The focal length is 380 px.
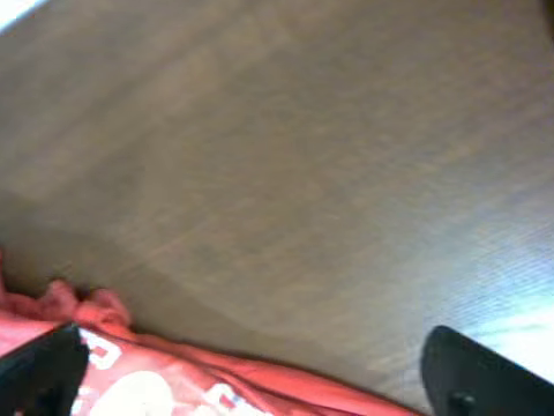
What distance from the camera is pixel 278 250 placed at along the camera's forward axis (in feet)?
0.960

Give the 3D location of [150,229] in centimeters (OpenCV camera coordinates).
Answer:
(-10.4, 1.8, 30.3)

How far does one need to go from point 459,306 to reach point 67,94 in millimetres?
357

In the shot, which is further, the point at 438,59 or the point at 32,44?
the point at 32,44

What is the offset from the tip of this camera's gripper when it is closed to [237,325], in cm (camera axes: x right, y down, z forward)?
(-2.6, 5.8, 20.1)

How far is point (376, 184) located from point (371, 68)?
8.7 cm

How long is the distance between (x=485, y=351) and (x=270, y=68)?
0.259 m

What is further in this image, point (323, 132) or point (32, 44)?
point (32, 44)

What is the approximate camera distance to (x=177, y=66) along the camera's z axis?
30.0 centimetres

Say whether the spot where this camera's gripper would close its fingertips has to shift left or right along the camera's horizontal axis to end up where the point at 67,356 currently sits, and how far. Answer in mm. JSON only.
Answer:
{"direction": "left", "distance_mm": 42}

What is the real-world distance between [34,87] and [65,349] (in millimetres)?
315

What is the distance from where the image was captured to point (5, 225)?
31.6cm

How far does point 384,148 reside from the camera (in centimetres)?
28.5

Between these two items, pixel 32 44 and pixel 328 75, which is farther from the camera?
pixel 32 44

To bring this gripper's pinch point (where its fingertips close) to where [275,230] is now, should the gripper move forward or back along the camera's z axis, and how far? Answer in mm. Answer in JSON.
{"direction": "forward", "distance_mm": 198}

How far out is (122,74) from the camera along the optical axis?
30.5 cm

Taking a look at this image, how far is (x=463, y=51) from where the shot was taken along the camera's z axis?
0.279 m

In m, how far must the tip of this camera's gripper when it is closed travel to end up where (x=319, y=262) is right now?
0.199

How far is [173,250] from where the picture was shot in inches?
11.86

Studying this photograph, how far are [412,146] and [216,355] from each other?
8.71 inches

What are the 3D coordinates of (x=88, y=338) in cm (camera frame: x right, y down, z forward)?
(-14.3, 9.8, 27.3)

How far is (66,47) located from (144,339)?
0.256m

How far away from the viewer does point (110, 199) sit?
0.306m

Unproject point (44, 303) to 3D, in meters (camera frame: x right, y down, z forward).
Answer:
(-0.191, 0.078, 0.295)

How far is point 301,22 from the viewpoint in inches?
11.44
